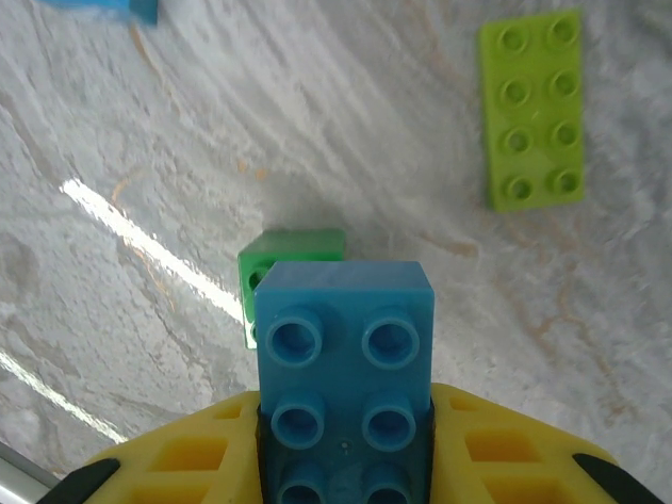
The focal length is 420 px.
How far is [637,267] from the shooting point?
0.161 m

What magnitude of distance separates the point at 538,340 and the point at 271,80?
0.479ft

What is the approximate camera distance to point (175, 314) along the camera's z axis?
0.563ft

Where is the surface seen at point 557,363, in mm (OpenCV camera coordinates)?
(92, 47, 171)

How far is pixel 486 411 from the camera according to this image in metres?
0.077

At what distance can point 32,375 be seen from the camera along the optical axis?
18.0 cm

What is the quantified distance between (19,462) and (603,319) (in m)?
0.263

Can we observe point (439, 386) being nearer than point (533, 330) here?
Yes

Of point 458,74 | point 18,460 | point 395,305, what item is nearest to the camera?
point 395,305

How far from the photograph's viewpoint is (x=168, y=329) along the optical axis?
17.3 cm

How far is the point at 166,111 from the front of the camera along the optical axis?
154mm

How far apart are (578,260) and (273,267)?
0.131 metres

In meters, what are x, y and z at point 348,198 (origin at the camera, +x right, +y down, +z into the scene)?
(0.005, -0.020, 0.159)

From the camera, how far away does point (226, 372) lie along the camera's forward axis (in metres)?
0.176

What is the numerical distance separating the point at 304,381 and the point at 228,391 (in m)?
0.116

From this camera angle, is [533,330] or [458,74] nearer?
[458,74]

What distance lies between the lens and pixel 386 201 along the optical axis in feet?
0.520
